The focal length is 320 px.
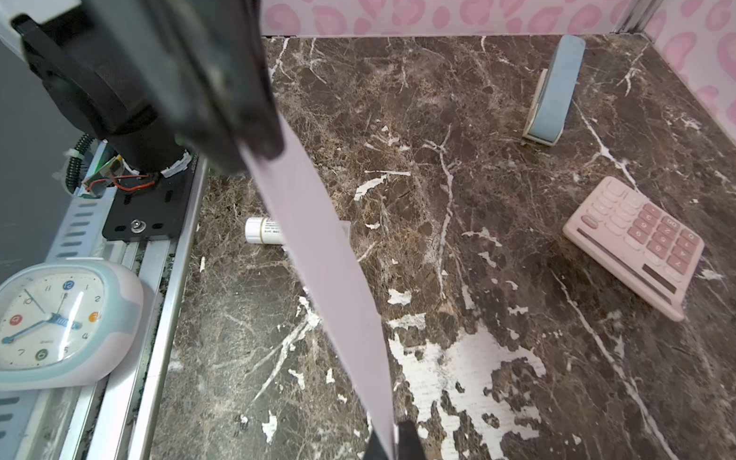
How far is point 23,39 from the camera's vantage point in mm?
239

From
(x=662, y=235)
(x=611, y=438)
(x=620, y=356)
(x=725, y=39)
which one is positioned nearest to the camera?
(x=611, y=438)

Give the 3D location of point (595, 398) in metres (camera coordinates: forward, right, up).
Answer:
(0.259, 0.199, -0.137)

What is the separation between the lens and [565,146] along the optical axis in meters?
0.401

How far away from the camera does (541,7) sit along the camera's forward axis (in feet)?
1.861

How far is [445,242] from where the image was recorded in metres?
0.334

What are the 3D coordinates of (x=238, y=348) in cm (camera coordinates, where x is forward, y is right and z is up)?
(28.8, -11.2, -9.8)

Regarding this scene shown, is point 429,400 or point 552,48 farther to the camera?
point 552,48

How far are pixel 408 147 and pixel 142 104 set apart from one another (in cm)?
27.2

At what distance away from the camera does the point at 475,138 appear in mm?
409

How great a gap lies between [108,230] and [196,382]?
0.581 feet

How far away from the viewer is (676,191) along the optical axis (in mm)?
365

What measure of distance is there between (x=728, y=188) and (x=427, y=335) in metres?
0.435

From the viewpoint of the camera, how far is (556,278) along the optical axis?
0.313 metres

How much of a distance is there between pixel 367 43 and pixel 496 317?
0.435 m

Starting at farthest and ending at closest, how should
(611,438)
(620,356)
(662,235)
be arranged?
1. (662,235)
2. (620,356)
3. (611,438)

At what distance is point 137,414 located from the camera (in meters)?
0.272

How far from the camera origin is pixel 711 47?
0.456 meters

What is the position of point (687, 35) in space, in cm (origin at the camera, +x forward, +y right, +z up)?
(49.1, 53.9, 30.8)

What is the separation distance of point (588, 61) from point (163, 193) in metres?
0.634

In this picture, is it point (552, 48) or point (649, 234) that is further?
point (552, 48)

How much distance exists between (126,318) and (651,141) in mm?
630

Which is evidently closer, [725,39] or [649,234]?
[649,234]
